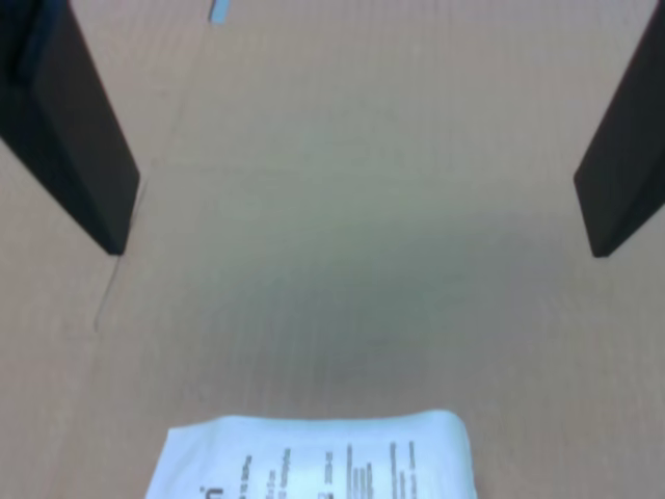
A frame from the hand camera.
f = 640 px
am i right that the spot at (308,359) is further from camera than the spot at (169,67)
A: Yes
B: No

B

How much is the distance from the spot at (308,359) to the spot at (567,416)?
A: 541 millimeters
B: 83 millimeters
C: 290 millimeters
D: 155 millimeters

B

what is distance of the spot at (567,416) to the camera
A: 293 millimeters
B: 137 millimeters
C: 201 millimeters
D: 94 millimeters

C

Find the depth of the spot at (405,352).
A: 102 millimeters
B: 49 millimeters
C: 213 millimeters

C

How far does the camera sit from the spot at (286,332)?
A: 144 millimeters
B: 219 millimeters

B

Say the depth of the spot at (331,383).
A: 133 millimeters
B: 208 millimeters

B

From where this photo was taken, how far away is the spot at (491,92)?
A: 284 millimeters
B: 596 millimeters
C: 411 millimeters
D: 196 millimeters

A

